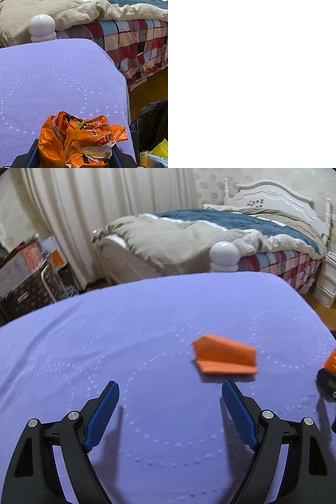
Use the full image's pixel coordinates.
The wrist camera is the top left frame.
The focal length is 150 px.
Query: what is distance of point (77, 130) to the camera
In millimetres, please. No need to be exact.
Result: 90
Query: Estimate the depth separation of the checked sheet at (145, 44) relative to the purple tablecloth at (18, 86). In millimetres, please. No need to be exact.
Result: 439
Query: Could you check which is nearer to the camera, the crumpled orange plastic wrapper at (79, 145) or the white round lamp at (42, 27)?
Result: crumpled orange plastic wrapper
